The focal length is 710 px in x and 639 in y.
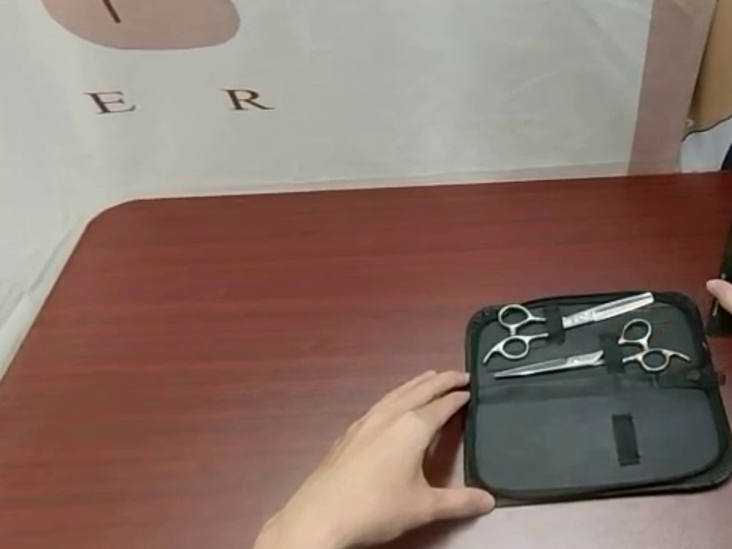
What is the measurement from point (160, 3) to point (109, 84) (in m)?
0.124

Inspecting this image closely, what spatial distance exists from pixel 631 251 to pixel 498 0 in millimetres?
305

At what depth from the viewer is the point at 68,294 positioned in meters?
0.802

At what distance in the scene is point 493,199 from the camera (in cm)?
77.0

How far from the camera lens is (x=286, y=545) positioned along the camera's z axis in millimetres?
495

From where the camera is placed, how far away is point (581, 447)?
0.570 meters

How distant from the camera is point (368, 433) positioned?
0.540 m

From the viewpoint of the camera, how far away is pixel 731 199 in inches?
27.00

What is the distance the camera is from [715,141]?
66.3 centimetres

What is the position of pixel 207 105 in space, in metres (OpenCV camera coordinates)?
(-0.146, -0.178, 0.718)

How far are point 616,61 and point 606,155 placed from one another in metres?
0.141

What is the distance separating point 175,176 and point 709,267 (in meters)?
0.564

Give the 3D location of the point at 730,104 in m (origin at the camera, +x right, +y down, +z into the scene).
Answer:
(0.345, -0.178, 0.611)

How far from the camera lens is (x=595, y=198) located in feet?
2.429

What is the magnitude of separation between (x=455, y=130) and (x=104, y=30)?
1.014 feet

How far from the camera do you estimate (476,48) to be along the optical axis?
0.597m

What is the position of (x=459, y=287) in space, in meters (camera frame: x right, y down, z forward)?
(0.087, 0.015, 0.696)
